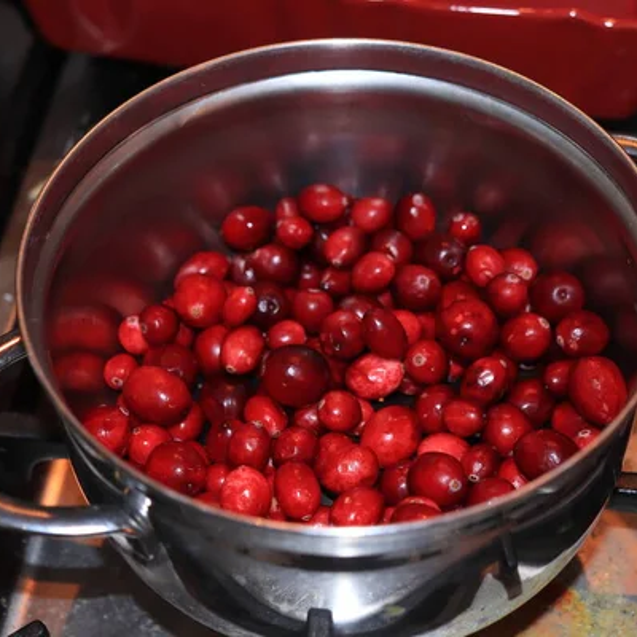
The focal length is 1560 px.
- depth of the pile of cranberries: 0.550 metres
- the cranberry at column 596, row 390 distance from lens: 0.514 metres
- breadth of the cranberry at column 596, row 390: 0.018 metres
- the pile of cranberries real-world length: 0.191 metres
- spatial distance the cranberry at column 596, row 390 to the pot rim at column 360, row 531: 0.132 metres
